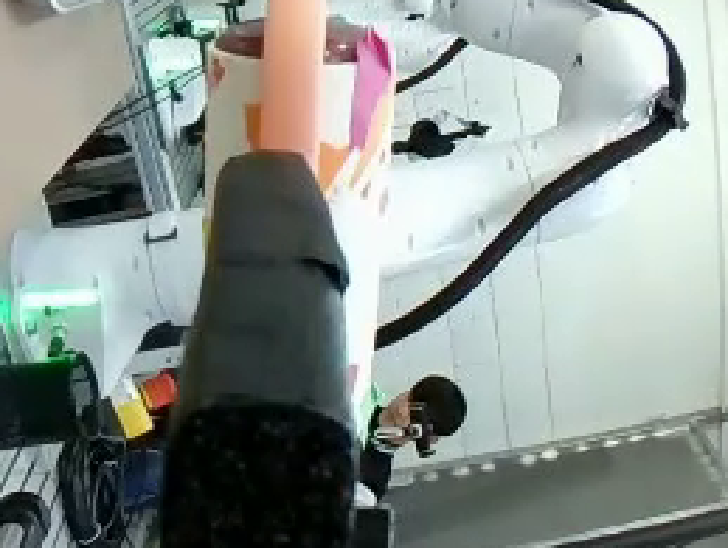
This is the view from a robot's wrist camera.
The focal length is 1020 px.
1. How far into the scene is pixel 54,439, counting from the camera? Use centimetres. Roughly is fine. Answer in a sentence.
Pixel 54,439 lies at roughly 88 centimetres from the camera.
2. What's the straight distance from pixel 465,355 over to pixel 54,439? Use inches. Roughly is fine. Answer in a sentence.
A string stretched from pixel 465,355 to pixel 54,439 would measure 138 inches.
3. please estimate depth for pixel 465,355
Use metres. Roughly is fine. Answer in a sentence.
Measured from the camera, pixel 465,355 is 4.31 metres away.
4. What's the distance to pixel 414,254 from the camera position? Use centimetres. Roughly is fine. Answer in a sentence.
Pixel 414,254 is at a depth of 98 centimetres.
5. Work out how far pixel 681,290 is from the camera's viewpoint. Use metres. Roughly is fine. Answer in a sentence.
The range from the camera to pixel 681,290 is 4.23 metres.
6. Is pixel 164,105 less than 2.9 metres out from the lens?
Yes.
